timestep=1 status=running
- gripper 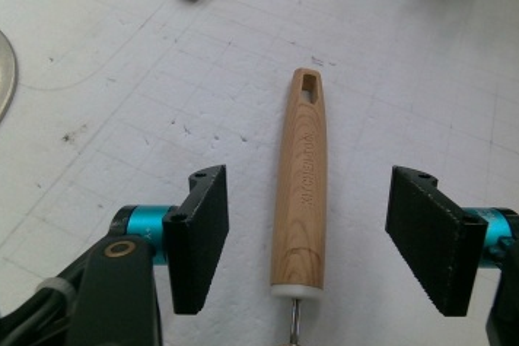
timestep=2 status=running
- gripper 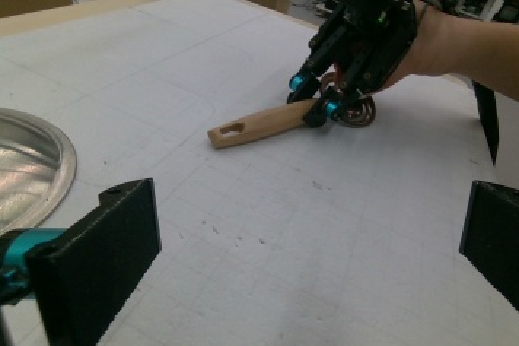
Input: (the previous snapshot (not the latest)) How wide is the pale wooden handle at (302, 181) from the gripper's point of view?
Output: Around 2 cm across.
